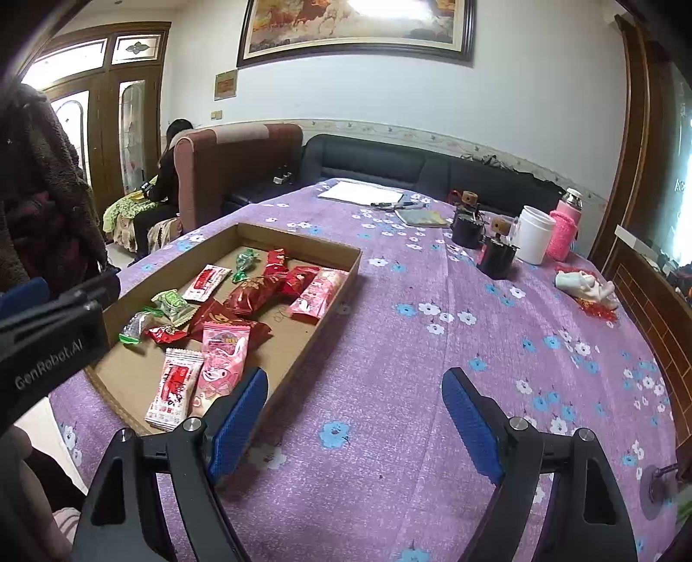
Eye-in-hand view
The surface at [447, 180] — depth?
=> Approximately 132.0 cm
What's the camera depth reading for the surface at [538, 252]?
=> Approximately 44.0 cm
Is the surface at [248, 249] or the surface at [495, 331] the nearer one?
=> The surface at [495, 331]
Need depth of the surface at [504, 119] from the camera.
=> Approximately 118.4 cm
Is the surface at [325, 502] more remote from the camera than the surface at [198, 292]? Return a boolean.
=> False
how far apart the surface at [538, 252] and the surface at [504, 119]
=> Approximately 138.8 cm
